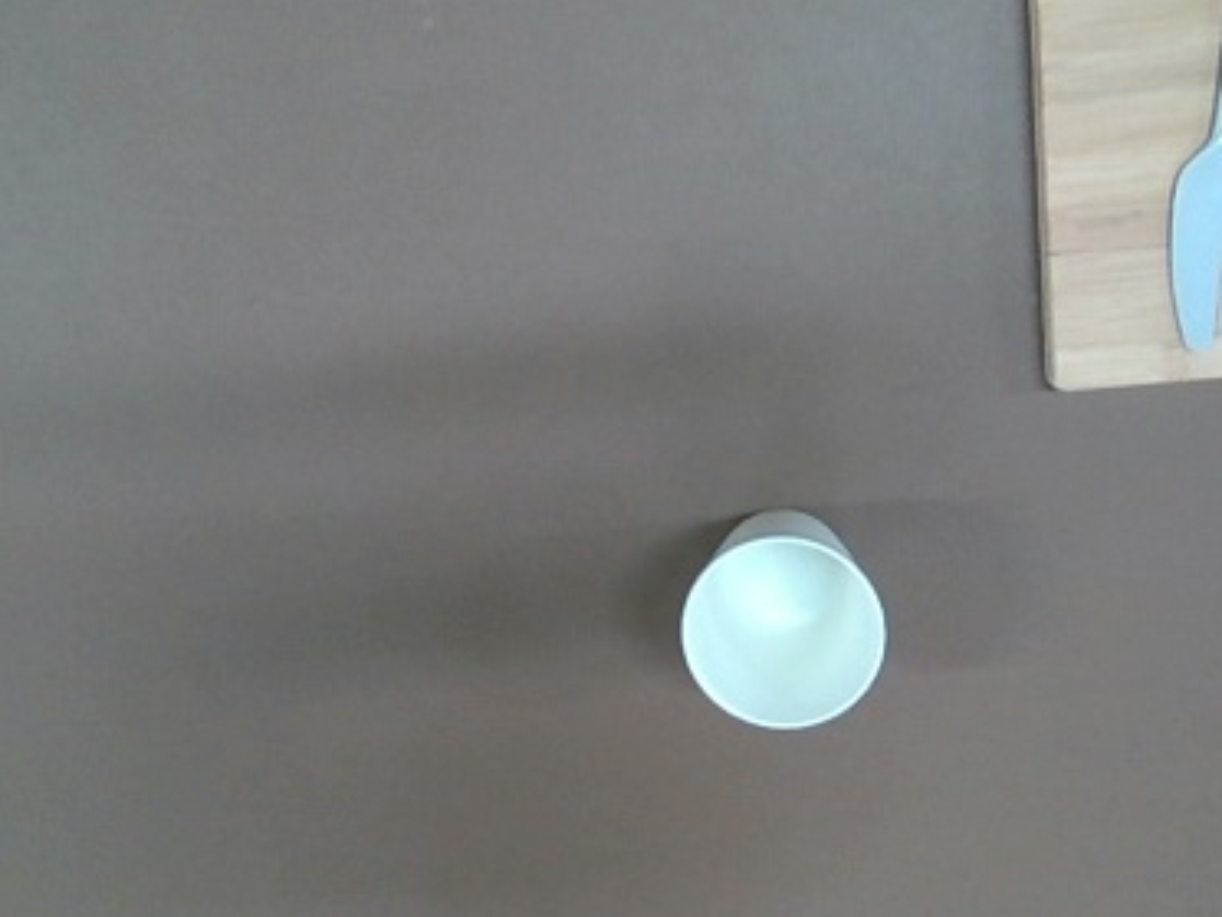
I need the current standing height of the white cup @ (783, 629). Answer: It's 0.073 m tall.
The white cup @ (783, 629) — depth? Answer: 0.536 m.
